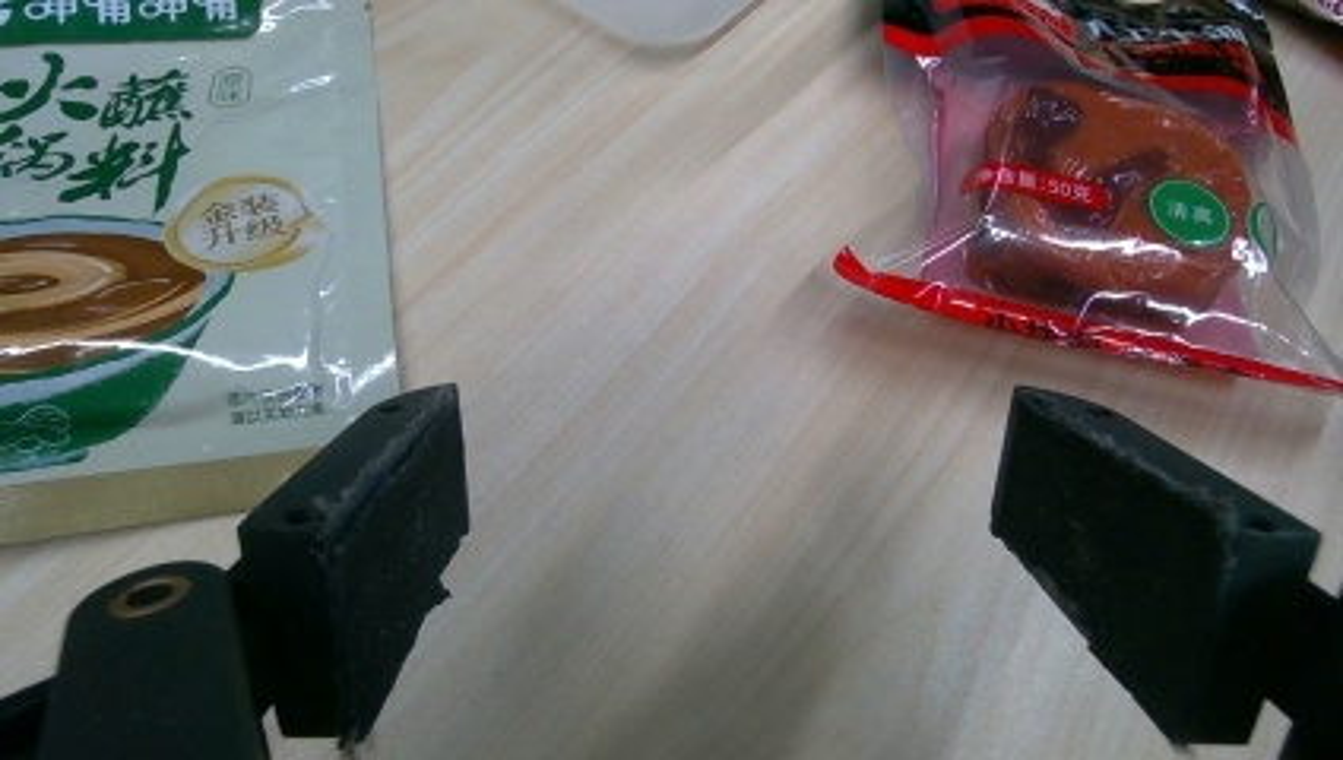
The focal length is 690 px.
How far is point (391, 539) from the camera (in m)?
0.074
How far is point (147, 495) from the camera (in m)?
0.127
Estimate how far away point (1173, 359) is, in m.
0.148
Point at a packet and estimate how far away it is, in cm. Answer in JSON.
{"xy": [197, 349], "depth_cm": 13.6}
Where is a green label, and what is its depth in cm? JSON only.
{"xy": [1192, 213], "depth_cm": 15.2}
